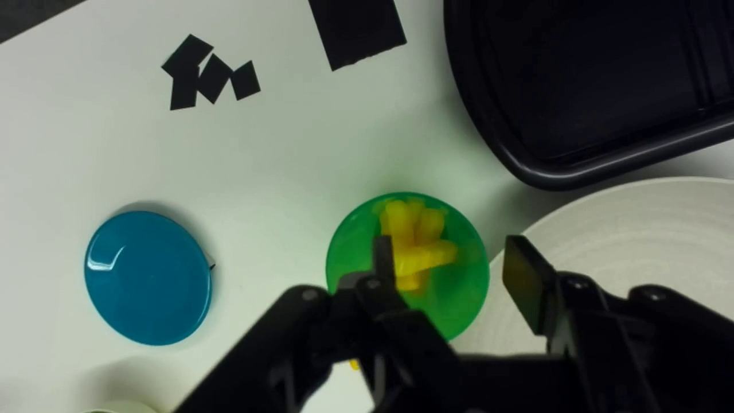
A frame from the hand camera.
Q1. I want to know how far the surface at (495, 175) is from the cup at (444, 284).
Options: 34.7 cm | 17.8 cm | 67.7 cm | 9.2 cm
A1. 9.2 cm

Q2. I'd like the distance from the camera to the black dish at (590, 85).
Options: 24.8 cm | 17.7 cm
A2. 24.8 cm

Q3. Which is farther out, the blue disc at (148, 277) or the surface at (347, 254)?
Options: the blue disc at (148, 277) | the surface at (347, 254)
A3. the blue disc at (148, 277)

